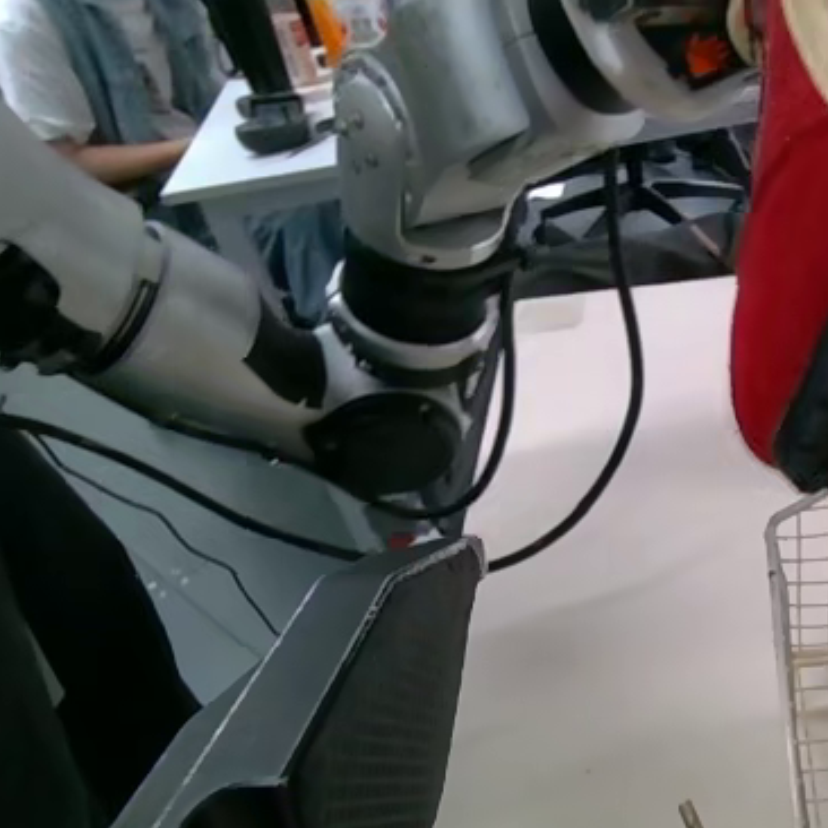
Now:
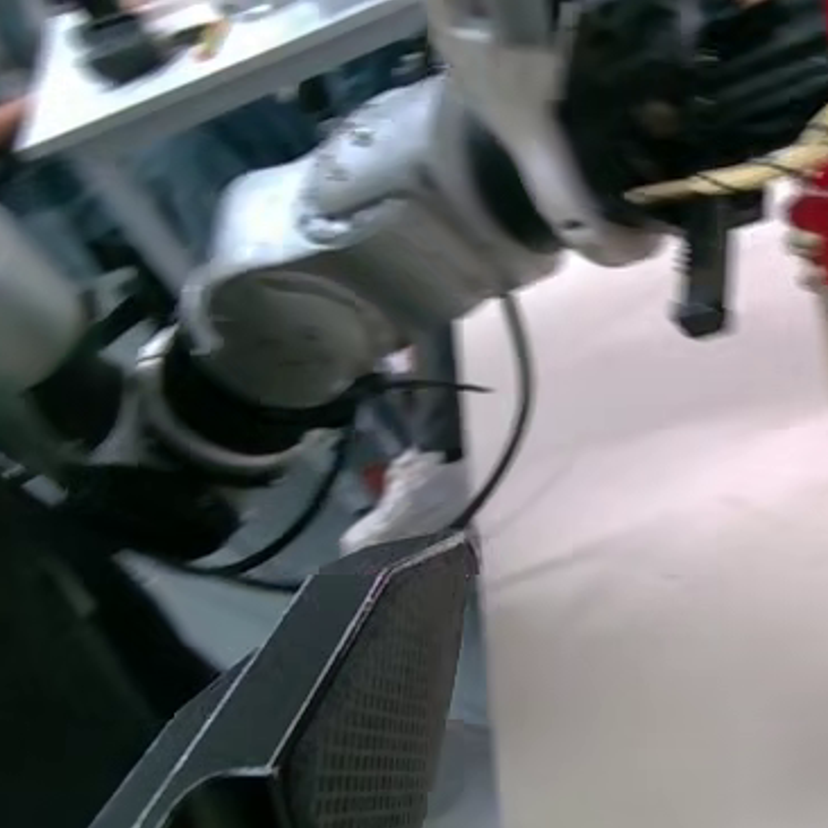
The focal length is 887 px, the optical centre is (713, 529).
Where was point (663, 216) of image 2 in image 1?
moved
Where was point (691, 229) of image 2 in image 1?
moved
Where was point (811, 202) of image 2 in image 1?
moved
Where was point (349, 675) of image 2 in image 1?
on the gripper
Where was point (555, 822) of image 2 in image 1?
out of view
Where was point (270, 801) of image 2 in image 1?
on the gripper
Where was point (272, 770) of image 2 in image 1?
on the gripper
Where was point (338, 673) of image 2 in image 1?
on the gripper
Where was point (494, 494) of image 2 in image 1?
hidden
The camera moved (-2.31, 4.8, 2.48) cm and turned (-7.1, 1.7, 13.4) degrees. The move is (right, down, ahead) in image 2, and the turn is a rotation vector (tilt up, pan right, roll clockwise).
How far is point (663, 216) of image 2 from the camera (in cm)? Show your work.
Match in image 1: it moved, so can't triangulate
Estimated depth ≈ 21.8 cm
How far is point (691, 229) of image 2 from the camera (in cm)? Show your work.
Match in image 1: it moved, so can't triangulate
Estimated depth ≈ 21.3 cm
